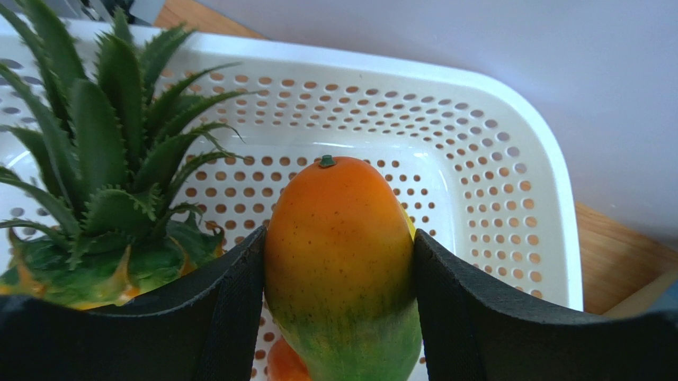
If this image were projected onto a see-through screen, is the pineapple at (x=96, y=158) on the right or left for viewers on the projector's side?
left

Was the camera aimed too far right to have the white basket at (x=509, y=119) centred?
no

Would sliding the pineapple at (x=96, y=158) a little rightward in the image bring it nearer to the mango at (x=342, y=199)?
yes

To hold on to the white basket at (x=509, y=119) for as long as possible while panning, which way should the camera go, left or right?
right

